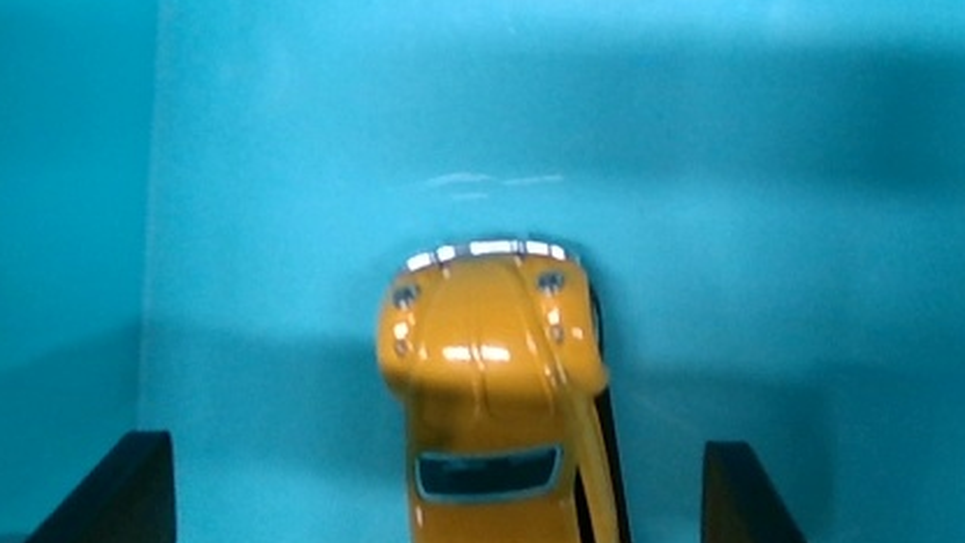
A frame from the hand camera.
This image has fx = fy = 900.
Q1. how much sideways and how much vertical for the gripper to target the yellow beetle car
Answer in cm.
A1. Right 0.8cm, then up 2.3cm.

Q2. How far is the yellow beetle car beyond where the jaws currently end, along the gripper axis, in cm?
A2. ~2.4cm.

